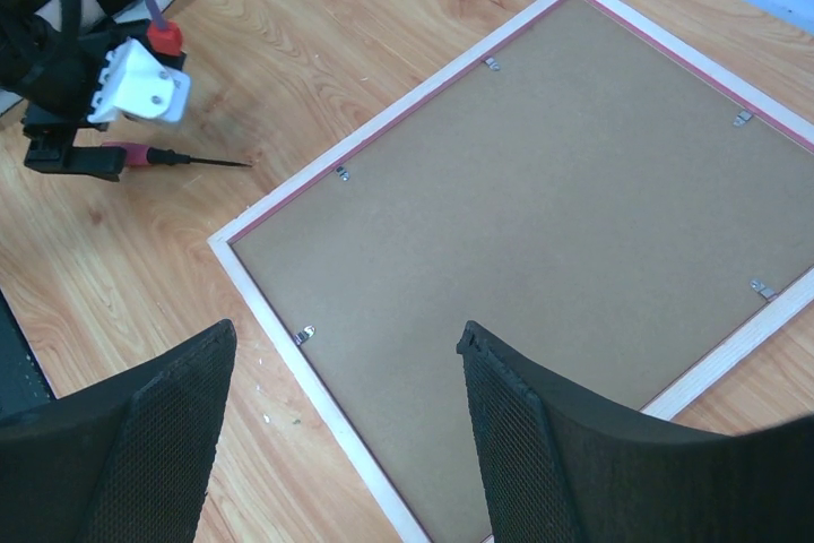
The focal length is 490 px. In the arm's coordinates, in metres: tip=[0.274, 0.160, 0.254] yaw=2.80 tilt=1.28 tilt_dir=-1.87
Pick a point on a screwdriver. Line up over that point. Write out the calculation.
Screwdriver: pixel (146, 155)
Where the gripper would land: (401, 417)
Error right in the picture ≈ -0.229 m
Error up in the picture ≈ 0.231 m
Picture right, in the arm's axes = (cos(yaw), sin(yaw)) = (cos(2.80), sin(2.80)) = (-0.942, 0.335)
Picture up, in the arm's axes = (-sin(yaw), cos(yaw)) = (-0.335, -0.942)
Move = error right * picture right + error up * picture up = -0.229 * (-0.942, 0.335) + 0.231 * (-0.335, -0.942) = (0.138, -0.294) m
New position = tip + move = (0.274, 0.160) + (0.138, -0.294) = (0.412, -0.134) m
Distance to move = sqrt(0.138^2 + (-0.294)^2) = 0.325 m
Lined up before moving (within 0.02 m)? 0.325 >= 0.02, so no
